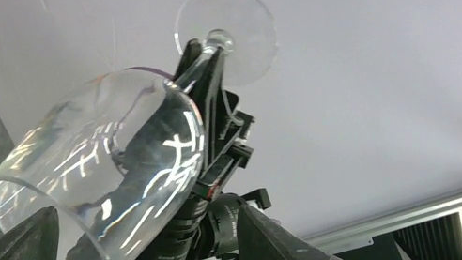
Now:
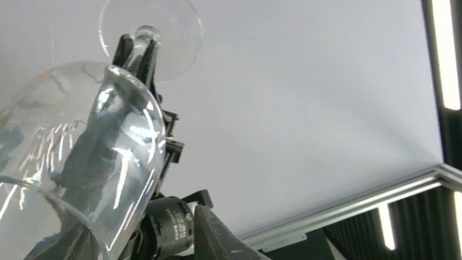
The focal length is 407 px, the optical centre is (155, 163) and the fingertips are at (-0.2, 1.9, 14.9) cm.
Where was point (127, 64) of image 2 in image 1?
[190, 69]
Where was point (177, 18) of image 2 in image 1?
[253, 22]
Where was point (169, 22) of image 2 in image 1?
[244, 26]
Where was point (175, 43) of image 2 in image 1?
[250, 47]
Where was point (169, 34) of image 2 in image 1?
[244, 38]
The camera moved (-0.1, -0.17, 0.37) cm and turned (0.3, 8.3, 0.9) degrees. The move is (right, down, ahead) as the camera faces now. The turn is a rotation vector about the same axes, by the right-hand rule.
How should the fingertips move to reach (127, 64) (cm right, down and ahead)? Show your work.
Same point in image 1: (190, 69)
Lens distortion: small
Corrected for the turn = (190, 69) rotated by (-0.3, -8.3, -0.9) degrees = (129, 71)
Shift in y = 71 − 64 = 7 px, too small to triangulate
Depth ≈ 23.4 cm
Right of the camera = (x − centre x) × depth / focal length = (127 − 155) × 23.4 / 407 = -1.6 cm
Down from the camera = (y − centre y) × depth / focal length = (64 − 163) × 23.4 / 407 = -5.7 cm
Offset = (right, down, depth) − fingertips = (-1.6, -5.7, 23.4) − (-0.2, 1.9, 14.9) = (-1.4, -7.6, 8.5) cm
Is that point where the fingertips would close? no
